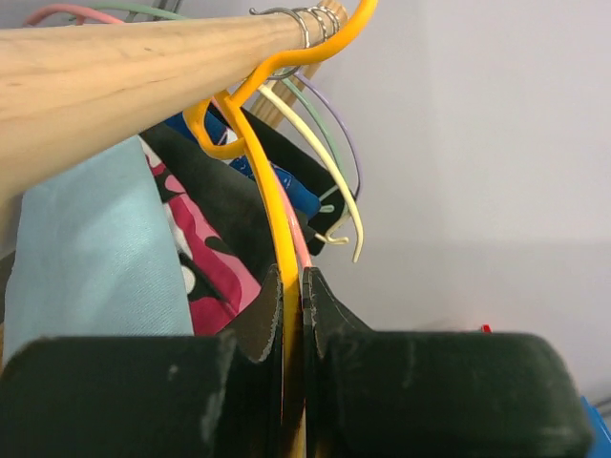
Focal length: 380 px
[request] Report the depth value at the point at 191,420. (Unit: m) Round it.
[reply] Its depth is about 0.03 metres.
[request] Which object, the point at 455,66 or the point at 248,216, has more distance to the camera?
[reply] Looks like the point at 455,66.
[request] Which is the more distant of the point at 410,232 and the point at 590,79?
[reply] My answer is the point at 410,232.
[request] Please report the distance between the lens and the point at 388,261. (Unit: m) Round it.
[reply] The point at 388,261 sits about 0.77 metres away.
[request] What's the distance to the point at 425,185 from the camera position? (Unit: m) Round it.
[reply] It's roughly 0.68 metres from the lens.
